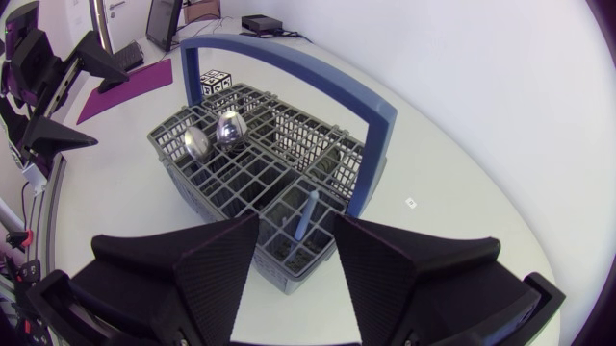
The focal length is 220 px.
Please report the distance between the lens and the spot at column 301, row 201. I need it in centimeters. Roughly 17.2 cm from the viewpoint.
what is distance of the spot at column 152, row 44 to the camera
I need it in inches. 31.5 in.
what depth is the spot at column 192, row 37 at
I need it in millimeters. 163 mm.
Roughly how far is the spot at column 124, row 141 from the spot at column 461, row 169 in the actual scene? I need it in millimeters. They're about 719 mm apart.
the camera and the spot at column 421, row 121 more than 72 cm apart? No.
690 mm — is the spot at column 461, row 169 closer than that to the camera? Yes.
